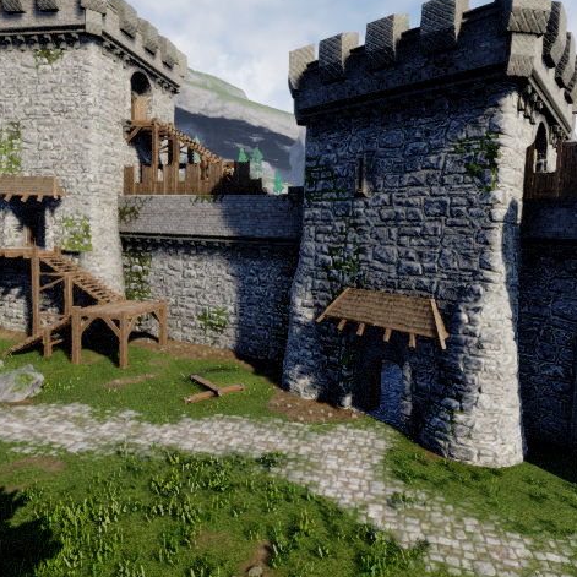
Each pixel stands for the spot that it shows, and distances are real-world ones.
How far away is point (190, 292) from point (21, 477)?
1484 cm

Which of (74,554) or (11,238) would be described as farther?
(11,238)

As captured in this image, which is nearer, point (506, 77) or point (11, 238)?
point (506, 77)

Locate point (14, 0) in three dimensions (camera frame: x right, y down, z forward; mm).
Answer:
(-17268, -18319, 25711)

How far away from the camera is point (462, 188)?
1421 cm

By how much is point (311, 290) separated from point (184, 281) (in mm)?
11268

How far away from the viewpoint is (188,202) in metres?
26.2

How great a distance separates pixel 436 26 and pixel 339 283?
11172mm

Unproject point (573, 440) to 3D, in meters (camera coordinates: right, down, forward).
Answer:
(11.39, 6.05, 14.91)

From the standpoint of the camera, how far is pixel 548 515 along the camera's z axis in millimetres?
11603

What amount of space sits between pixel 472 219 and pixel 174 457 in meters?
13.8

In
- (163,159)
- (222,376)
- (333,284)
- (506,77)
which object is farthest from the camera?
(163,159)

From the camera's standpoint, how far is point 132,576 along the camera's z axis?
397 inches

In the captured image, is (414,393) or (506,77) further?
(414,393)

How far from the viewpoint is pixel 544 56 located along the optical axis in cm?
1338

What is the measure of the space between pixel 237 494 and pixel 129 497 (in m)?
3.10

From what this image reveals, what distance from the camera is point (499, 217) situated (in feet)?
44.2

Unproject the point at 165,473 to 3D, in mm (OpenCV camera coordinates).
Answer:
(-4038, 6192, 14093)

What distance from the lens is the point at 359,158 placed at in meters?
17.2

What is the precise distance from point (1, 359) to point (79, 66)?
18.9 metres

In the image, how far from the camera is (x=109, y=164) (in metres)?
28.2

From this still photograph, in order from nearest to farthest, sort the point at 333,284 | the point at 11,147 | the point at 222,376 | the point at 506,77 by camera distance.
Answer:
1. the point at 506,77
2. the point at 333,284
3. the point at 222,376
4. the point at 11,147

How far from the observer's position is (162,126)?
28.6 meters
